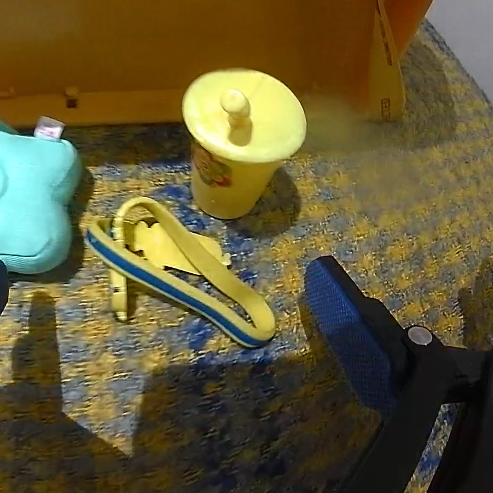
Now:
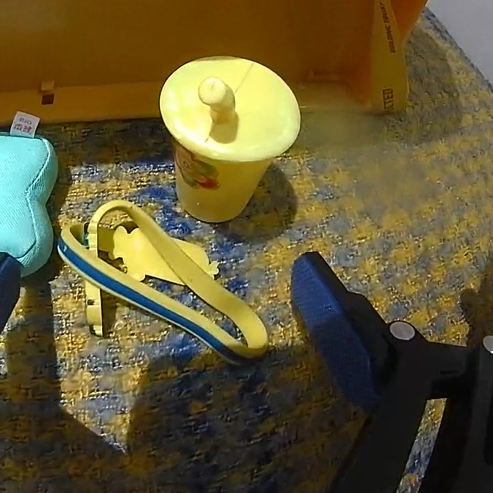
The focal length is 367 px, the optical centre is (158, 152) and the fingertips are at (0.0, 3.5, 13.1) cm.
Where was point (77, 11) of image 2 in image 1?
[103, 23]
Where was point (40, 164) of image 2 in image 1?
[62, 166]
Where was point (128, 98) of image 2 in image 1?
[146, 104]
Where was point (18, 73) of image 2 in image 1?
[43, 78]
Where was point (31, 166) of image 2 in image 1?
[53, 167]
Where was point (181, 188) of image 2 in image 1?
[197, 187]
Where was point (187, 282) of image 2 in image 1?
[203, 272]
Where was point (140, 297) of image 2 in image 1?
[163, 285]
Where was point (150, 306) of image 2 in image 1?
[172, 292]
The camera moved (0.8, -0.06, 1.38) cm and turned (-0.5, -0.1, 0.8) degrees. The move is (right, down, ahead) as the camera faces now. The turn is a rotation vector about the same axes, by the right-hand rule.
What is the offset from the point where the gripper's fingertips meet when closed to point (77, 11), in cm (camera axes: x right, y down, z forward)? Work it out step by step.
Same point in image 1: (103, 23)
Lens distortion: significant, but it mostly cancels in the depth
With the camera's turn undone = (103, 23) rotated by (0.5, 0.1, -0.8) degrees = (102, 20)
Disparity in x = 102 - 77 = 25 px
Pixels from centre = 102 - 158 = -56 px
Depth = (focal length × move right - pixels from centre × move ahead) / disparity = (367 × 0.8 - (-56) × 1.38) / 25 = (293.6 - (-77.28)) / 25 = 370.88 / 25 = 14.8 cm
Right of the camera ≈ -3.5 cm
Down from the camera ≈ -6.1 cm
From the fingertips = (right, down, depth) - fingertips = (-3.5, -6.1, 14.8) - (0.0, 3.5, 13.1) = (-3.5, -9.6, 1.7) cm
Would closing now pinch that exact spot? no
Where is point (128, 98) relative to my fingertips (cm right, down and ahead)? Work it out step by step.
Same point in image 1: (146, 104)
Lens distortion: small
With the camera's turn undone = (146, 104) rotated by (0.5, 0.1, -0.8) degrees = (146, 101)
Disparity in x = 146 - 128 = 18 px
Pixels from centre = 146 - 158 = -12 px
Depth = (focal length × move right - pixels from centre × move ahead) / disparity = (367 × 0.8 - (-12) × 1.38) / 18 = (293.6 - (-16.56)) / 18 = 310.16 / 18 = 17.2 cm
Right of the camera = (x - centre x) × depth / focal length = (128 - 158) × 17.2 / 367 = -1.4 cm
Down from the camera = (y - centre y) × depth / focal length = (98 - 152) × 17.2 / 367 = -2.5 cm
From the fingertips = (right, down, depth) - fingertips = (-1.4, -2.5, 17.2) - (0.0, 3.5, 13.1) = (-1.4, -6.0, 4.1) cm
Would closing now pinch that exact spot? no
